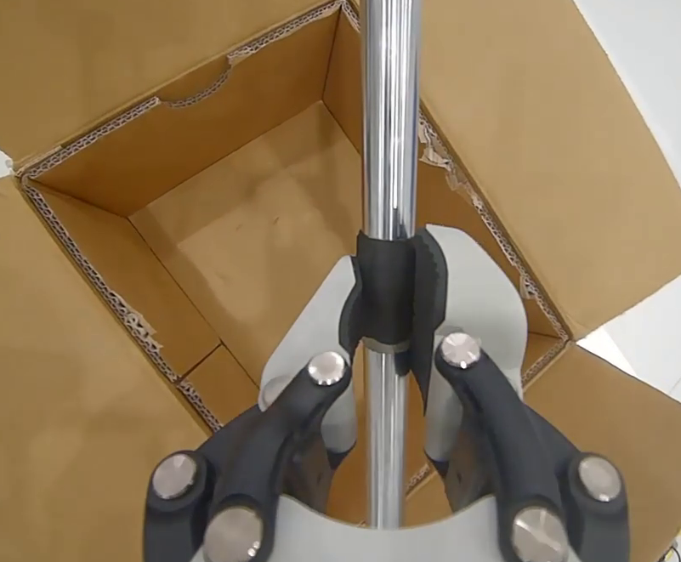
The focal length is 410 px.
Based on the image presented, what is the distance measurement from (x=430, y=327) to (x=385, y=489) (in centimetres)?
7.8

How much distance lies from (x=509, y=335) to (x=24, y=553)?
24.4 cm

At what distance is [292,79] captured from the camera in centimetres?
32.7

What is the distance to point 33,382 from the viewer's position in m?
0.228

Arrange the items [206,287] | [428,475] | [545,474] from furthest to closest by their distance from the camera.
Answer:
[206,287], [428,475], [545,474]

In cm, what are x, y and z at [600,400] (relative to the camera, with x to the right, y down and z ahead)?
(16.7, 8.1, 25.0)

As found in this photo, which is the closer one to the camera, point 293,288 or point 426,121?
point 426,121

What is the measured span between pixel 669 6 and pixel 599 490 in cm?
183.8

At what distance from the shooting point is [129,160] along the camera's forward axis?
0.302 meters

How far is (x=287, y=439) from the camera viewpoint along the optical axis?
7.6 cm

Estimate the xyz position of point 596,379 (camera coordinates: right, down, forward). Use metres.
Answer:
(0.172, 0.071, 0.262)

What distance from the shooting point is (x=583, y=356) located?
0.910 feet

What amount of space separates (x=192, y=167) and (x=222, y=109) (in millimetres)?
89

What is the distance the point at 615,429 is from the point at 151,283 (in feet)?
1.100

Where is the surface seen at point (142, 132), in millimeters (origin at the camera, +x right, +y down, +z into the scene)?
(-127, -93, 275)

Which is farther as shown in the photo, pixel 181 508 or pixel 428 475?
pixel 428 475

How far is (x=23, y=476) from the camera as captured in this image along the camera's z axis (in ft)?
0.716

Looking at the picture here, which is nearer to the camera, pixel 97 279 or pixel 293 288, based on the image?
pixel 97 279

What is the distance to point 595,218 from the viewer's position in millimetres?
259

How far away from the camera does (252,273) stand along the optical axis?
0.412 metres

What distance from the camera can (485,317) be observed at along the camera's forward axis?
0.297 feet

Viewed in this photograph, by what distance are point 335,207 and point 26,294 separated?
25.2cm

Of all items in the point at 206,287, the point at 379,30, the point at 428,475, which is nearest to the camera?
the point at 379,30
